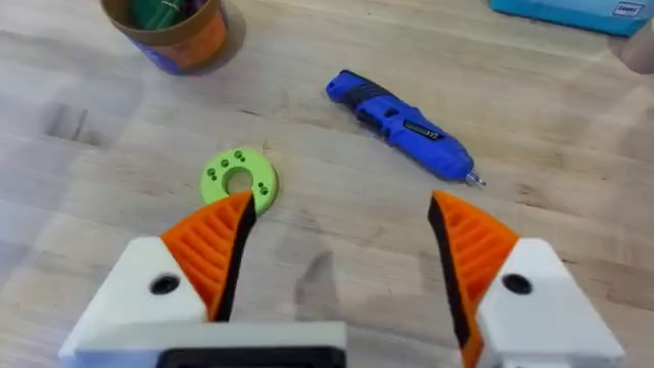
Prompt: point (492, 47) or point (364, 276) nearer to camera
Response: point (364, 276)

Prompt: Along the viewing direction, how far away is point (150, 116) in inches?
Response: 18.8

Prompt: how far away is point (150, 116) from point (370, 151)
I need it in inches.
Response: 11.2

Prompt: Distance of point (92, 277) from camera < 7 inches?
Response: no

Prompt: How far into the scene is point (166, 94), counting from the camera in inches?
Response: 19.1

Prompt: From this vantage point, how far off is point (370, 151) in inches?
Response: 18.3

